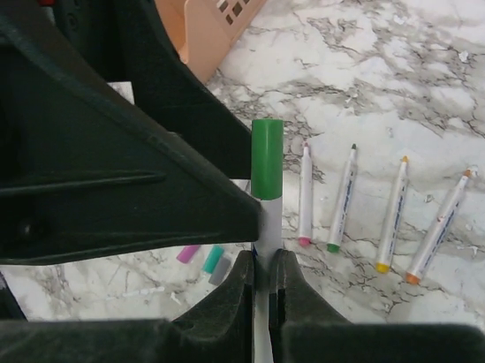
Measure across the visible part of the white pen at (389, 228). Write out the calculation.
True size ≈ 11.2 cm
Edges: (380, 272), (405, 156)
Size in pixels = √((405 - 380)² + (272 - 156)²) = 119 px
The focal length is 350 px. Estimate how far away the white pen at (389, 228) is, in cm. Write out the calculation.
Distance from the camera = focal length × true size / size in pixels = 350 × 11.2 / 119 = 32.9 cm
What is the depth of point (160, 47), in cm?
16.8
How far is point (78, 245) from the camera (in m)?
0.112
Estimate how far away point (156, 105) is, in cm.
17.8
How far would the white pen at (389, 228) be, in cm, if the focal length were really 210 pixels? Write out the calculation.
Distance from the camera = focal length × true size / size in pixels = 210 × 11.2 / 119 = 19.8 cm
